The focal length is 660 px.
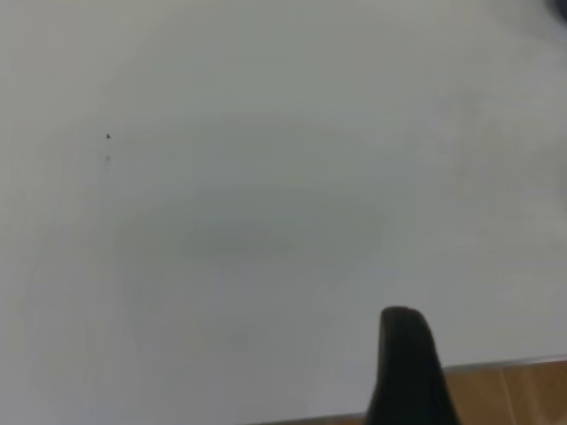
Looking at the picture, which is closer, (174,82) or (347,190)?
(347,190)

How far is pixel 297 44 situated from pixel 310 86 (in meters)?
0.045

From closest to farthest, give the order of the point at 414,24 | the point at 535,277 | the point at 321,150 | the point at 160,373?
the point at 160,373 → the point at 535,277 → the point at 321,150 → the point at 414,24

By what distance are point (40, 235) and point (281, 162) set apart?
191mm

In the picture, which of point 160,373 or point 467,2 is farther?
point 467,2

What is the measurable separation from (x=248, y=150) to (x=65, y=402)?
23.0 cm

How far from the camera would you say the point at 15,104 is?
0.552 metres

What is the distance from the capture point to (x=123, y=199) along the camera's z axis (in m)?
0.520

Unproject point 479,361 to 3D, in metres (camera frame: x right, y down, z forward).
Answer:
(0.139, 0.106, 0.475)

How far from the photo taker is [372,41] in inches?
23.07

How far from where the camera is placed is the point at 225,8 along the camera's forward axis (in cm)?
59.6

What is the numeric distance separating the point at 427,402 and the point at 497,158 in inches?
18.88

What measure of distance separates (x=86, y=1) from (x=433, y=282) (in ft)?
1.266

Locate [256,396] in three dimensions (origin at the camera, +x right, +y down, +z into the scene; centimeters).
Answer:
(-1.9, 12.7, 46.3)

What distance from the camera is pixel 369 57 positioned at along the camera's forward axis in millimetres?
579

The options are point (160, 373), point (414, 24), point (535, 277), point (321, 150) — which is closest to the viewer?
point (160, 373)

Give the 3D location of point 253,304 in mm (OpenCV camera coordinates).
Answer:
(-22, 68, 488)

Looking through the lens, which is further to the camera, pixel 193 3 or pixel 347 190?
pixel 193 3

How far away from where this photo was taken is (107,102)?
1.819 feet

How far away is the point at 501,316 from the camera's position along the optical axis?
0.488 meters

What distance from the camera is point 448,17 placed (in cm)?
59.8

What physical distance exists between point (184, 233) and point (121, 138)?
9.9cm

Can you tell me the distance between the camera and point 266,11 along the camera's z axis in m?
0.596
